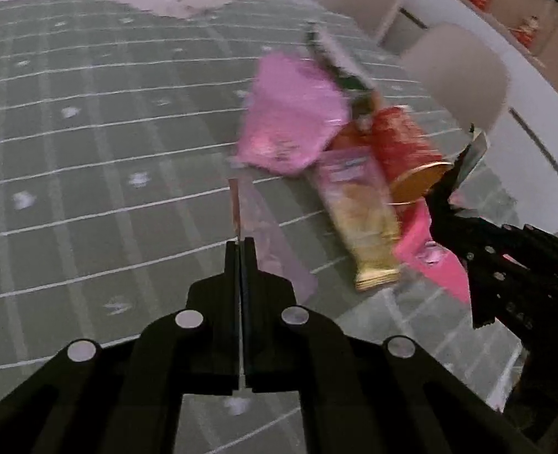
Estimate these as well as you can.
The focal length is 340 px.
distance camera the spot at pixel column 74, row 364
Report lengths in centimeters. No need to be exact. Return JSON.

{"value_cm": 6}

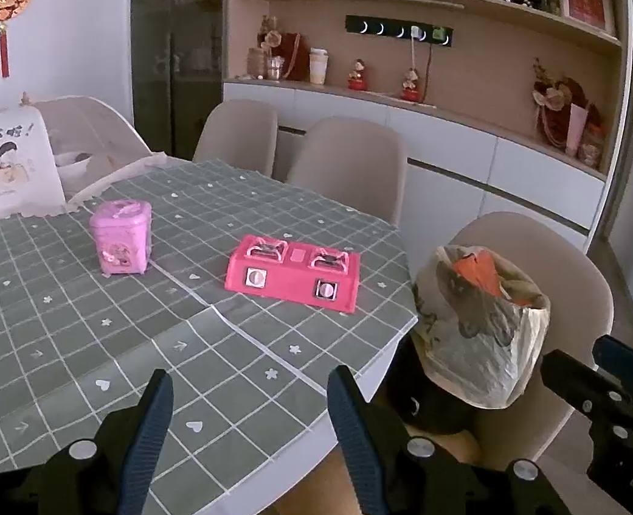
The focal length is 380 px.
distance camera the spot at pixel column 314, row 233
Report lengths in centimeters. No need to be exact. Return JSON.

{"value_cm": 67}

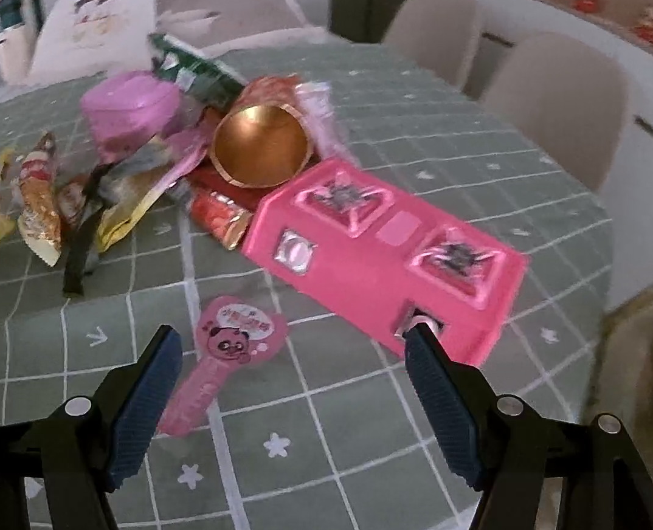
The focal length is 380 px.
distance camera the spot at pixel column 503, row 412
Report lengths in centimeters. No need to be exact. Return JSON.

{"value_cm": 8}

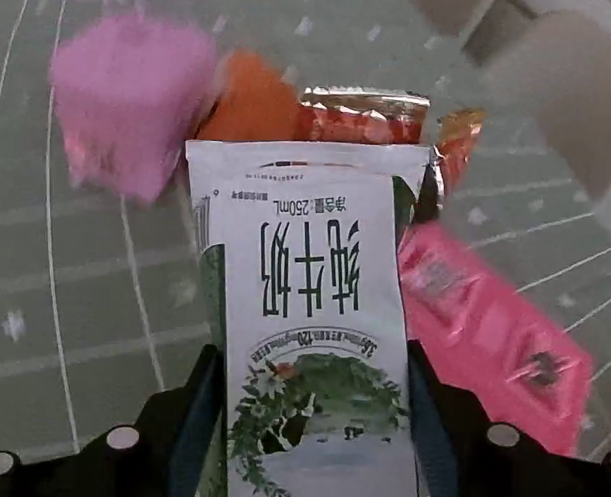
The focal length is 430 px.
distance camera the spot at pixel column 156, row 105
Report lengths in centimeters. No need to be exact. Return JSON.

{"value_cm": 20}

